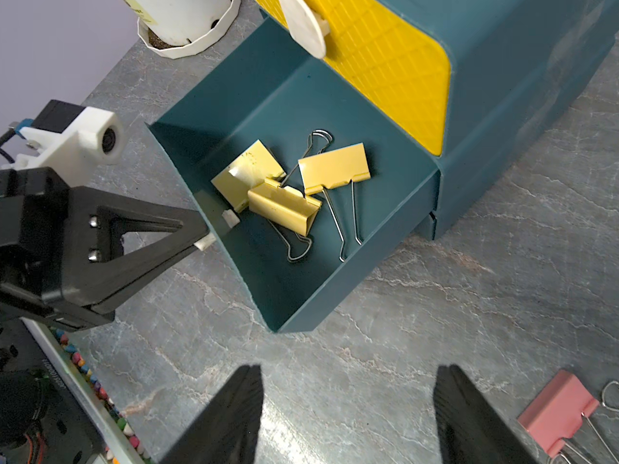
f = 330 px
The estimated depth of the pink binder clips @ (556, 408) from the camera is 22.3 cm.
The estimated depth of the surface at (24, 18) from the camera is 43.8 cm.
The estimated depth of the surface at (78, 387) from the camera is 37.6 cm.
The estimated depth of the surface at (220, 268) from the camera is 36.1 cm.
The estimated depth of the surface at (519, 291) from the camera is 26.4 cm.
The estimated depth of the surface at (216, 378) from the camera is 32.9 cm.
